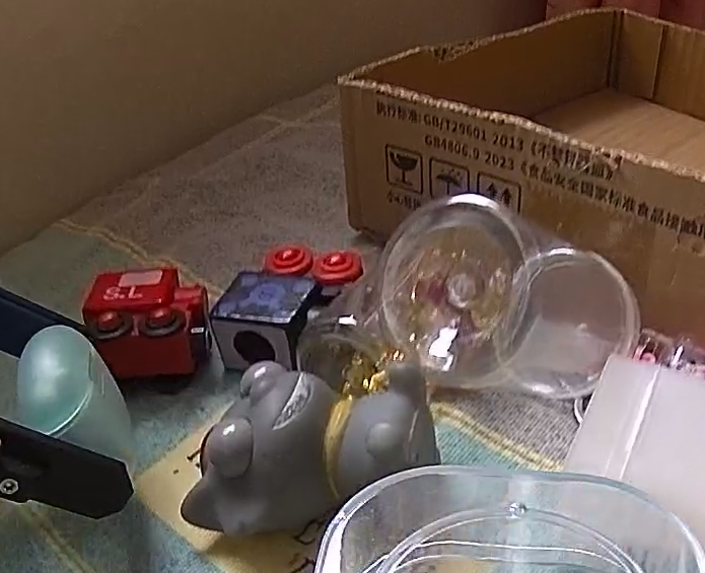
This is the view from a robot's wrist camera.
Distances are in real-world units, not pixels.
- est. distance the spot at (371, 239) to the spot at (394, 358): 5.6 in
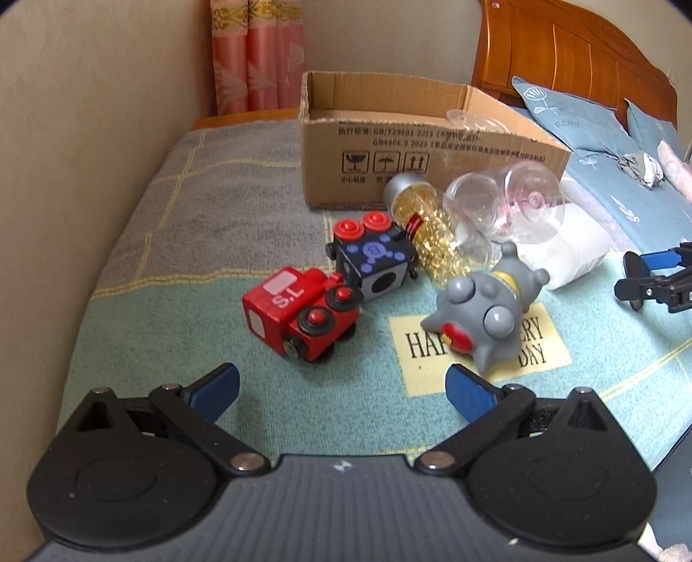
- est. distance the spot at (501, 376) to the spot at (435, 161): 6.6 in
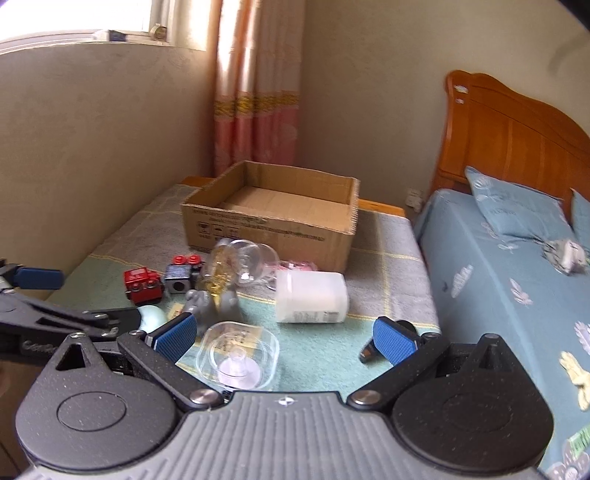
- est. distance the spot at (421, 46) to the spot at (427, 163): 24.8 in
